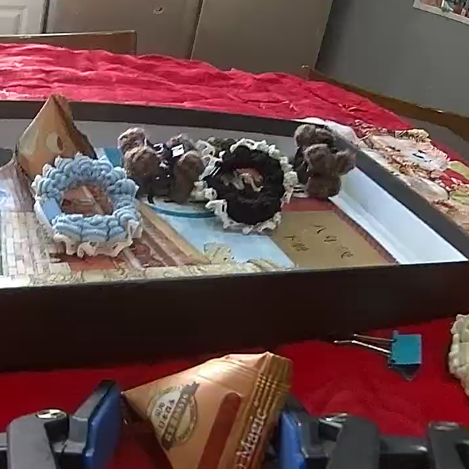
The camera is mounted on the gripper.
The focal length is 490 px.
If the gripper always grabs whichever remaining object is closest to the camera, would it grab the blue scrunchie seen at (86, 235) earlier than the brown triangular snack packet seen at (215, 414)? no
From the viewpoint of someone looking back toward the camera, is the blue scrunchie seen at (86, 235) right of the black scrunchie seen at (251, 205)? yes
If both were identical tools, which would look larger to this wrist camera, the blue scrunchie seen at (86, 235) or the brown triangular snack packet seen at (215, 414)? the brown triangular snack packet
If a robot told to pick up whichever of the blue scrunchie seen at (86, 235) or the black scrunchie seen at (251, 205) is on the right grabbed the wrong one, which did it grab? the blue scrunchie
